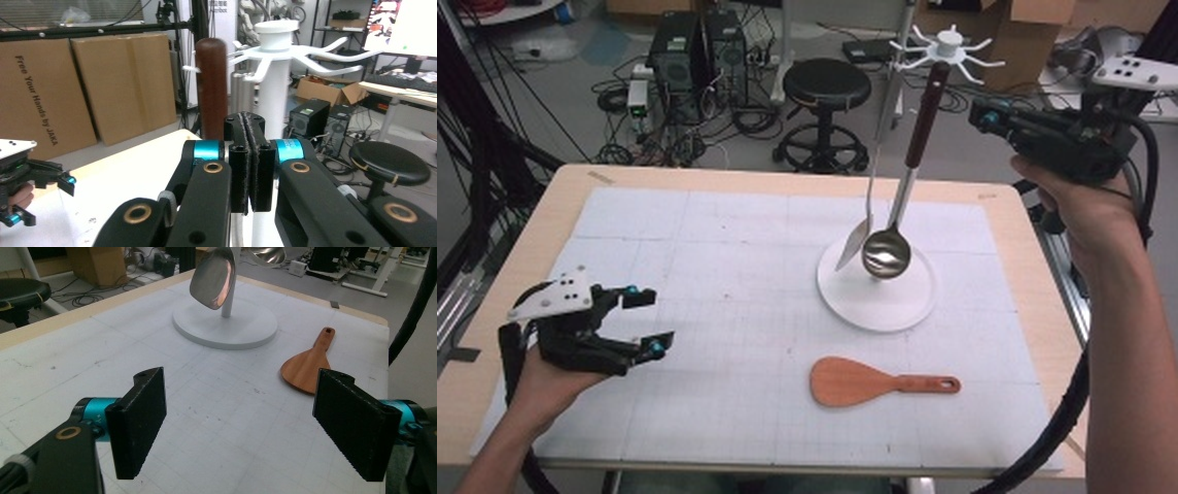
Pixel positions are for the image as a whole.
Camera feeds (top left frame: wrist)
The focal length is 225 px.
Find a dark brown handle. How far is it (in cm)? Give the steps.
Pixel: (212, 87)
Edges: (198, 89), (226, 89)
Apparent span = 226 - 198 = 28 px
Physical span ≈ 1.9 cm
Depth = focal length · physical span / apparent span = 225 · 1.9 / 28 = 15.3 cm
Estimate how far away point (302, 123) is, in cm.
173.7
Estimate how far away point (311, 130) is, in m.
1.76
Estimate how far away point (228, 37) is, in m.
2.44
